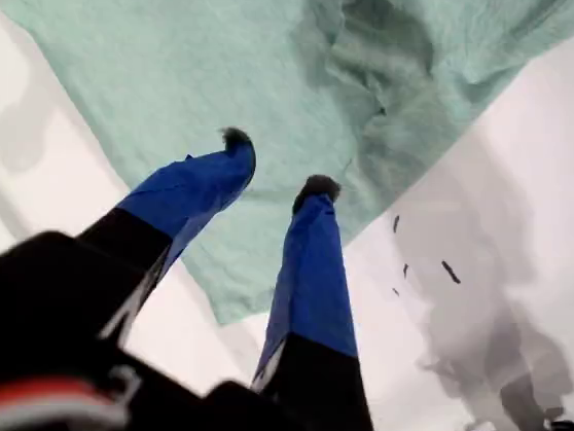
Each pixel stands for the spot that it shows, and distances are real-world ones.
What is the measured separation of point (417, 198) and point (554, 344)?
109mm

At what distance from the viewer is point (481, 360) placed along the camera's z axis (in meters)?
0.30

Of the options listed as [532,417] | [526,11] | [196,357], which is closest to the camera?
[526,11]

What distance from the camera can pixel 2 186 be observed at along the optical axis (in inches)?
16.26

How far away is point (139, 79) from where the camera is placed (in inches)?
12.08

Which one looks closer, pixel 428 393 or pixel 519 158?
pixel 519 158

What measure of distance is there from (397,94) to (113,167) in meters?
0.21

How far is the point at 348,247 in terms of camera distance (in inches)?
11.86

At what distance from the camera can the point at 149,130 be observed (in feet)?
1.06

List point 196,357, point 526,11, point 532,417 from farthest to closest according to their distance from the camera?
1. point 196,357
2. point 532,417
3. point 526,11

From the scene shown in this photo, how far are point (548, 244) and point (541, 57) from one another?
92 millimetres

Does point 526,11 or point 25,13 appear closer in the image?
point 526,11

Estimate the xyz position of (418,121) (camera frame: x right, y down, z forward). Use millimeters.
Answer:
(64, -46, 246)

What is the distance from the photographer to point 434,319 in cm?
29.9

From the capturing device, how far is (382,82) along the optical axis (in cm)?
23.9

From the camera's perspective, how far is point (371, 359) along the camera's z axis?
1.096 ft

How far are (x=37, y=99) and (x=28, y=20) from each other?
53 millimetres

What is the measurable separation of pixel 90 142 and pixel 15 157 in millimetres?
82

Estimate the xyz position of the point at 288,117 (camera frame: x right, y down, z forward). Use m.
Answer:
(0.001, -0.054, 0.278)

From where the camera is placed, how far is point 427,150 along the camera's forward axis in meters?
0.25

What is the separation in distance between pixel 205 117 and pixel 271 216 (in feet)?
0.23

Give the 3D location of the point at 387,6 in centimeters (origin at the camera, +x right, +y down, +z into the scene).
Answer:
(4.3, -9.0, 21.9)

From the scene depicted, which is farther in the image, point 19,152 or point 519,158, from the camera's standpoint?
point 19,152
